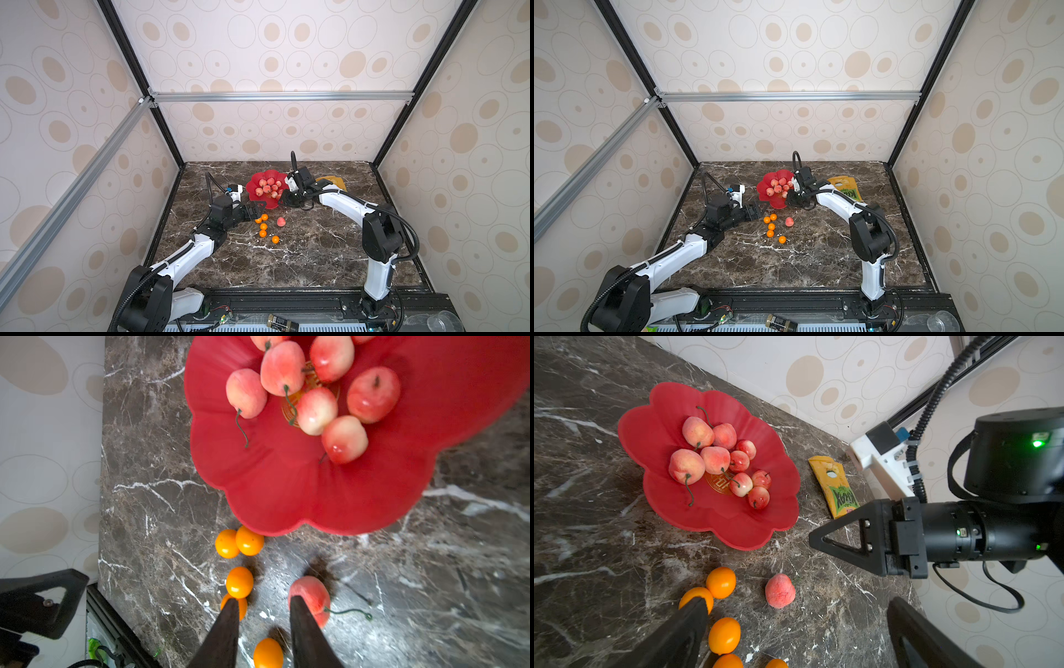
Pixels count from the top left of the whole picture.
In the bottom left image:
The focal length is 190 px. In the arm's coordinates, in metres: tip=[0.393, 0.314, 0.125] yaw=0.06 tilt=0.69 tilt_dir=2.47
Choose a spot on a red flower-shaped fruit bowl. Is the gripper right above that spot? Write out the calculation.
Red flower-shaped fruit bowl: pixel (286, 485)
Spot straight below the gripper: (322, 552)
Gap right in the image ≈ -0.030 m
Gap up in the image ≈ 0.063 m
Image right, in the arm's axes = (cos(yaw), sin(yaw)) = (cos(0.06), sin(0.06)) = (0.998, 0.060)
Image up, in the arm's axes = (-sin(yaw), cos(yaw)) = (-0.060, 0.998)
Move = gap right × image right + gap up × image up = -0.030 × (0.998, 0.060) + 0.063 × (-0.060, 0.998) = (-0.034, 0.061) m
New position = tip + move = (0.393, 0.314) + (-0.034, 0.061) = (0.359, 0.375) m
Distance to move = √((-0.034)² + 0.061²) = 0.070 m
Lined up (within 0.02 m)? 0.070 ≥ 0.02, so no
